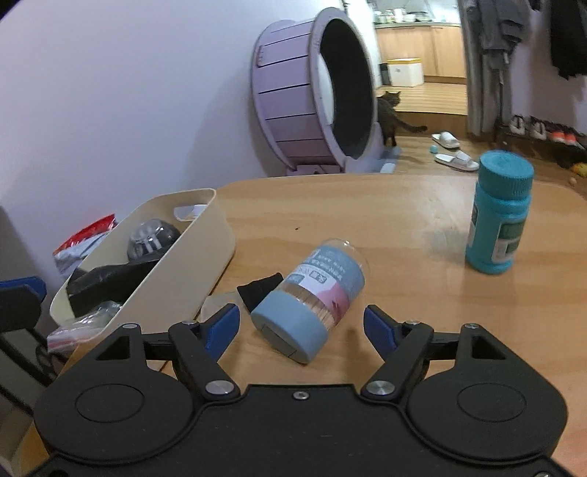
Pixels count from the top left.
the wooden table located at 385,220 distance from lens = 27.4cm
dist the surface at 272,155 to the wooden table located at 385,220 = 115.2cm
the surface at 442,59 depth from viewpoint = 227.5cm
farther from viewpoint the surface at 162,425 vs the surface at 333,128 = The surface at 333,128
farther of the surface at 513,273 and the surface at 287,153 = The surface at 287,153
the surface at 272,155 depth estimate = 132.0cm
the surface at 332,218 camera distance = 29.8cm
